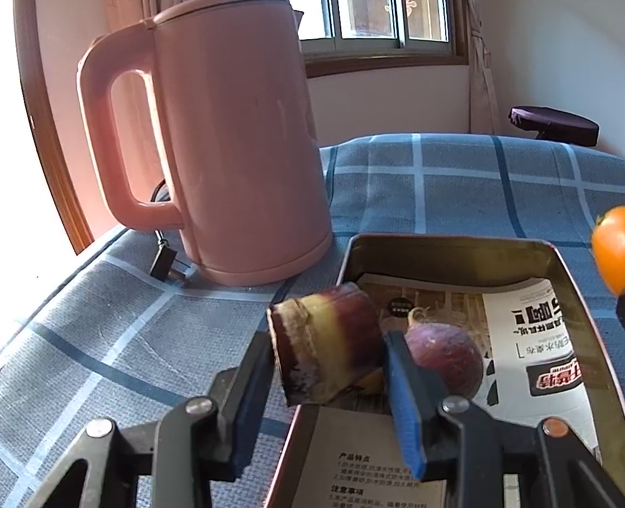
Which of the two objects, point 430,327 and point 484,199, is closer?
point 430,327

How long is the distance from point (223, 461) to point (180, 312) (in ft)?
0.699

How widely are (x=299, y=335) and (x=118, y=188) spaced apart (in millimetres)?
207

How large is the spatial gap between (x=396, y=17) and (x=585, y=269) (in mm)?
1776

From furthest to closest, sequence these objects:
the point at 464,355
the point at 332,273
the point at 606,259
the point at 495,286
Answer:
the point at 332,273, the point at 495,286, the point at 464,355, the point at 606,259

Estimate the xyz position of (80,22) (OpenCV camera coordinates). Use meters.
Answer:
(-0.610, -0.595, 0.573)

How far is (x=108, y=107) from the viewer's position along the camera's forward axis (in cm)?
20.0

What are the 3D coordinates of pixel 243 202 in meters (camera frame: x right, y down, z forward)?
(-0.052, -0.039, 0.254)

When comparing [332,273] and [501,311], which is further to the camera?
[332,273]

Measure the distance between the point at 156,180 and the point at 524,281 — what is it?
2.944 ft

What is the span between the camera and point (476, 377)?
136mm

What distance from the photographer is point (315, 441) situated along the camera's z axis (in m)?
0.158

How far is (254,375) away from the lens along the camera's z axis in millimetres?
93

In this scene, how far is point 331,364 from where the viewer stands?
0.337 ft

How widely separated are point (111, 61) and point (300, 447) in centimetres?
26.5

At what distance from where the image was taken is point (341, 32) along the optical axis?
4.101ft

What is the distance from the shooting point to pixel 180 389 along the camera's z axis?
195mm

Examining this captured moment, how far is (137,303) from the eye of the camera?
265 millimetres

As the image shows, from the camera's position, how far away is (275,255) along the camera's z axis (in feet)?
0.906

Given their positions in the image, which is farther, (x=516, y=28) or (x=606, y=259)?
(x=516, y=28)

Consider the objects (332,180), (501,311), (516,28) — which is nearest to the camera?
(501,311)

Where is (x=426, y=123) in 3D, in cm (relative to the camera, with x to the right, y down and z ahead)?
(64.7, -74.8, 177.2)
